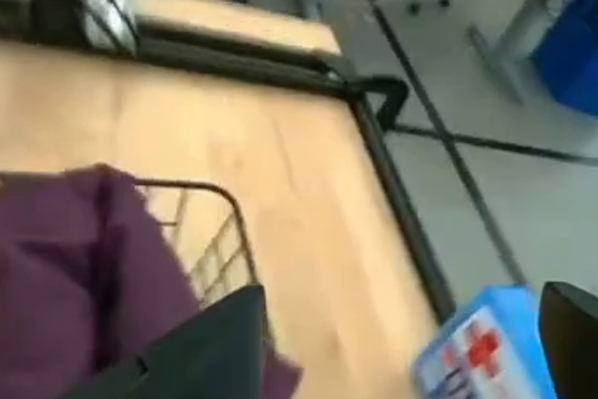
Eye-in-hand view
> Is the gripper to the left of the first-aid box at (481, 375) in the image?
yes
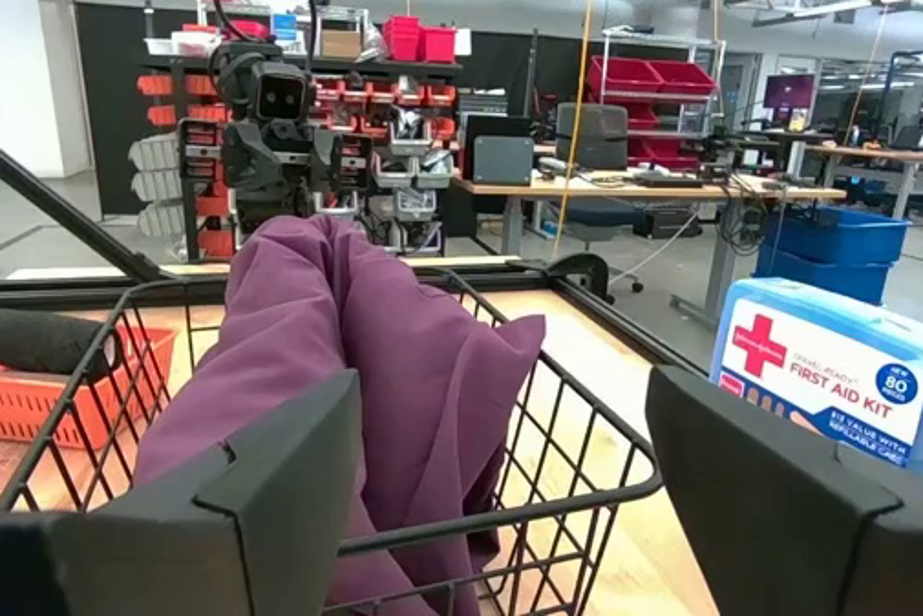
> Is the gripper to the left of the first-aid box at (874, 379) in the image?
yes
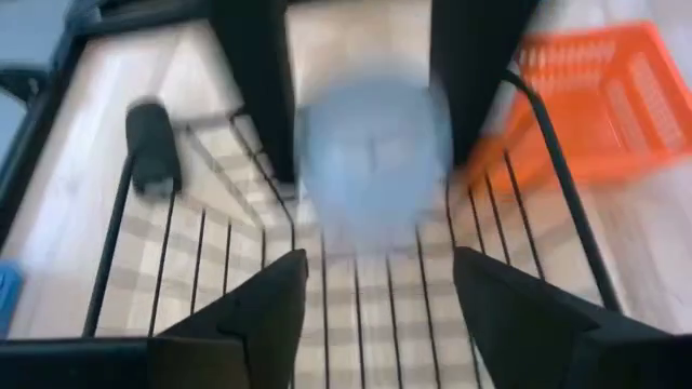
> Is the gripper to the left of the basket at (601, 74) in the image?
yes
